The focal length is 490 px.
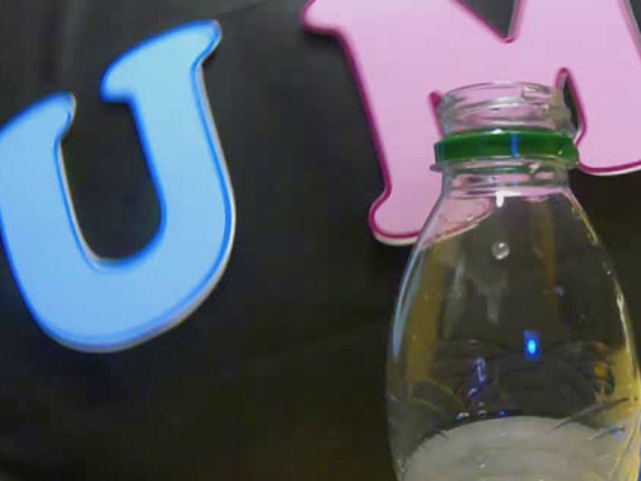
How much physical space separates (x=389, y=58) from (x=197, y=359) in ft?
1.227

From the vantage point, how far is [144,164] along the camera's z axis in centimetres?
46.9

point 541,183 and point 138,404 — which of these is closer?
point 541,183

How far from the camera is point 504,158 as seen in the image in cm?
9.3

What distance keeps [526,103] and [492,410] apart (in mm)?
72

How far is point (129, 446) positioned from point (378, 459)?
30.4 centimetres

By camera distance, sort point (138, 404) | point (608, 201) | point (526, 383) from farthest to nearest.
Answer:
point (138, 404)
point (608, 201)
point (526, 383)

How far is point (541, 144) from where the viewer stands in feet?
0.300

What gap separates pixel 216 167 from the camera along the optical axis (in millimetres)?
460

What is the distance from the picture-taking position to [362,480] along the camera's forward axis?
1.611ft

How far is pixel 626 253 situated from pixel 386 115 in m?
0.297

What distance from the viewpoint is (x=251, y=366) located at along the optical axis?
1.563 feet

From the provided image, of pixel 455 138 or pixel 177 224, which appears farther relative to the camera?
pixel 177 224

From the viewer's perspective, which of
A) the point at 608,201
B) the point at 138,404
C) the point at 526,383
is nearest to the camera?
the point at 526,383

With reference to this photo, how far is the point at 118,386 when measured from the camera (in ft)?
1.622

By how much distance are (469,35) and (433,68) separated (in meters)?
0.057

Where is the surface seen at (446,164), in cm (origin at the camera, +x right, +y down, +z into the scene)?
(2.6, -1.9, 10.1)

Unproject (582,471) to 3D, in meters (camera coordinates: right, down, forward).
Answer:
(0.049, 0.053, 0.077)

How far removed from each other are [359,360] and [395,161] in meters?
0.216

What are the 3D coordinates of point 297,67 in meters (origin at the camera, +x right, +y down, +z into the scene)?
(-0.038, -0.188, 0.455)

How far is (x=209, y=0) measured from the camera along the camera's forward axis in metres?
0.473

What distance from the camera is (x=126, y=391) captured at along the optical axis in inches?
19.46

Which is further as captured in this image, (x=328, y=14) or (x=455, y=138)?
(x=328, y=14)
